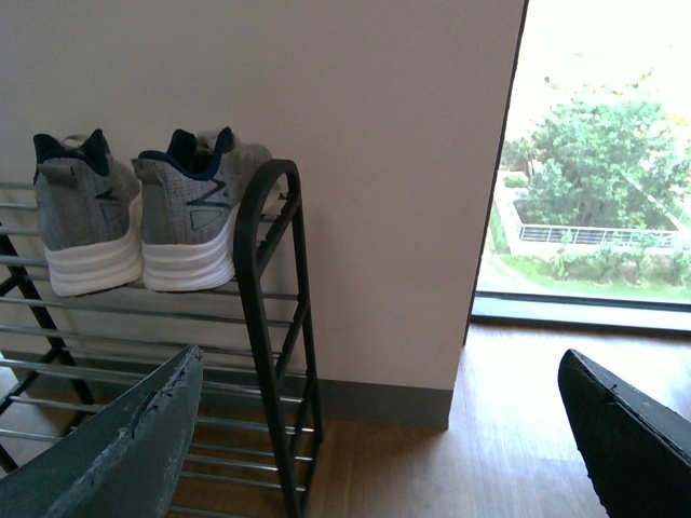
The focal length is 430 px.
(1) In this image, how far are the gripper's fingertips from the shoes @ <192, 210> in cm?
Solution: 29.2
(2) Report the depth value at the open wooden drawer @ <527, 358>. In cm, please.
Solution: can't see any open wooden drawer
